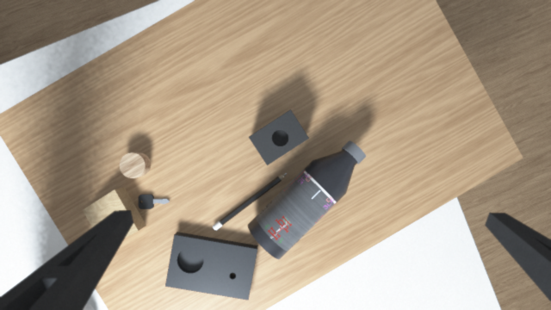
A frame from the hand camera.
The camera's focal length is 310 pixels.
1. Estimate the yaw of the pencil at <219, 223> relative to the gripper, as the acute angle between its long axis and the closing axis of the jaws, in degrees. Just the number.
37
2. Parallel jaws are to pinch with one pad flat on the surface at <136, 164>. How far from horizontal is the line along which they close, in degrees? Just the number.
90
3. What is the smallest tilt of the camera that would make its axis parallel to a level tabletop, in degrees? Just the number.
88
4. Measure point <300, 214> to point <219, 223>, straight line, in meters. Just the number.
0.119
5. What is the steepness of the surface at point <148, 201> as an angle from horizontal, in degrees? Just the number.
2
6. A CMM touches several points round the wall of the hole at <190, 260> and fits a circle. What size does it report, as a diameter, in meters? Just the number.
0.036
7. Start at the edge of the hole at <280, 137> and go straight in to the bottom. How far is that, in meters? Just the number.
0.011
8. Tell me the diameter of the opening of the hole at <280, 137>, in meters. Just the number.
0.022
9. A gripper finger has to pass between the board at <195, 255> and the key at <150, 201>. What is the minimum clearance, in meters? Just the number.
0.042
